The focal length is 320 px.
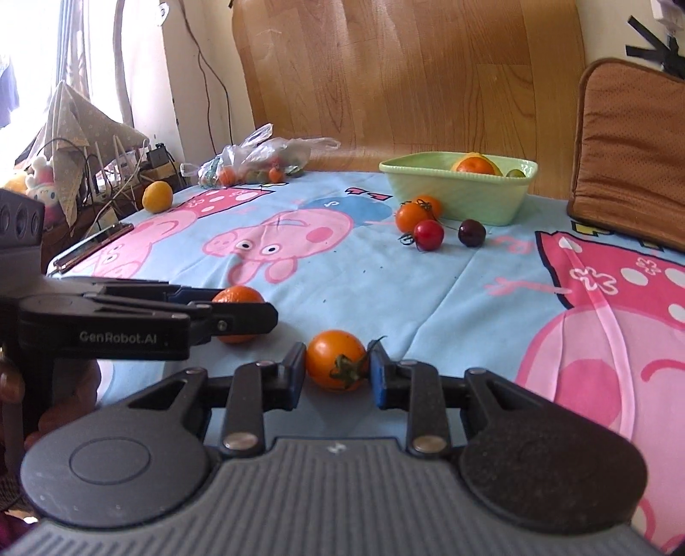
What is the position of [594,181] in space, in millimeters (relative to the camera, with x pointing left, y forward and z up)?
(-382, 338, 137)

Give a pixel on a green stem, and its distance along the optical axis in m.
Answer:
(348,372), 0.130 m

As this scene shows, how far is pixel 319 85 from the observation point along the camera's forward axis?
0.591 metres

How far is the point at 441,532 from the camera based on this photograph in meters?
0.033

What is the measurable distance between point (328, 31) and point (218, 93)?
42.6 cm

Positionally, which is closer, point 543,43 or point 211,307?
point 211,307

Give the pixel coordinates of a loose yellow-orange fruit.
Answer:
[157, 196]

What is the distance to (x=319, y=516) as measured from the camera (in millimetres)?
38

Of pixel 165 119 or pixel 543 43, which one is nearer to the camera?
pixel 543 43

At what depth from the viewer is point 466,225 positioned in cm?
25.3

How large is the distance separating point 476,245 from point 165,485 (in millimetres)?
267

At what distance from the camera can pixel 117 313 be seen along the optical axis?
10.5 centimetres

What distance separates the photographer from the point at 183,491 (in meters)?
0.040

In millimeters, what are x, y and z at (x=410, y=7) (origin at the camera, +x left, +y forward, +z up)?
(-126, 379, 440)

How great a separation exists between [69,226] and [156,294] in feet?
2.227

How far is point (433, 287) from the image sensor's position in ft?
0.696

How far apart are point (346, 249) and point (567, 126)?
39.8cm

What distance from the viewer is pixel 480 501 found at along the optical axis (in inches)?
1.49
